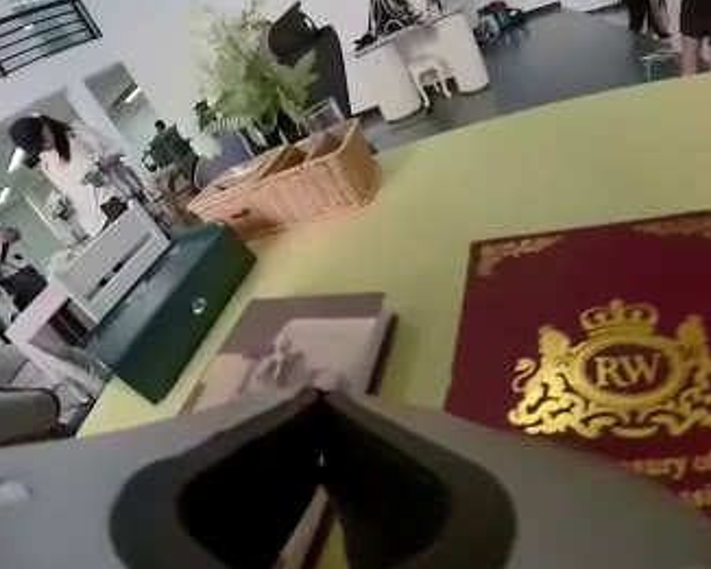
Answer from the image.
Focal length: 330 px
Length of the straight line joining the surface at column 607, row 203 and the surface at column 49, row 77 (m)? About 4.872 meters.
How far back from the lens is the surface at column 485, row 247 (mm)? Depth: 228 millimeters.
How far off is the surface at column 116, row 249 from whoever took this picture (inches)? Estimated at 33.8 inches.
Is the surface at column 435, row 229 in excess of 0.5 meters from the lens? Nope
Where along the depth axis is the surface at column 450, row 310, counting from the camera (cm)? The camera is 26.9 centimeters from the surface at column 450, row 310.
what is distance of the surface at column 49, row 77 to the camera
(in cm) Approximately 237.4 centimeters.
